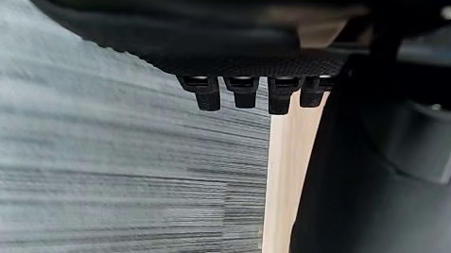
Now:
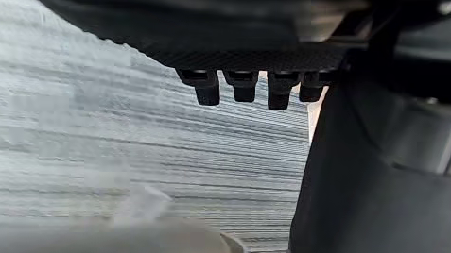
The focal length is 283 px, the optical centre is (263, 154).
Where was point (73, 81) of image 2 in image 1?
hidden
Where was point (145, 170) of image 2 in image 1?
[138, 105]
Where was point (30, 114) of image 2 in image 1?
[45, 46]
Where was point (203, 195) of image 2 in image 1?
[183, 131]
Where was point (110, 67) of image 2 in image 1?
hidden
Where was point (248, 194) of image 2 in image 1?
[218, 135]
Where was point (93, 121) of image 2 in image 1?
[96, 58]
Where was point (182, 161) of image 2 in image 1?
[168, 102]
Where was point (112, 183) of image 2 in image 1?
[111, 112]
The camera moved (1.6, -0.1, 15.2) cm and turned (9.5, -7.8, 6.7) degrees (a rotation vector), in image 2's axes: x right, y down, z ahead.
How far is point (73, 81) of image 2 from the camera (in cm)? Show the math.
In image 1: hidden, so can't triangulate
Depth by eye ~ 44.8 cm
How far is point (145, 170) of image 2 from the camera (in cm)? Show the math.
In image 1: (138, 105)
Lens distortion: small
Corrected for the turn = (138, 105) rotated by (-9.5, 7.8, -6.7) degrees = (181, 165)
Parallax in x = 181 - 145 = 36 px
Pixels from centre = 181 - 263 = -82 px
Depth = (focal length * move right - pixels from centre * move ahead) / parallax = (283 * 1.6 - (-82) * 15.2) / 36 = (452.8 - (-1246.4)) / 36 = 1699.2 / 36 = 47.2 cm
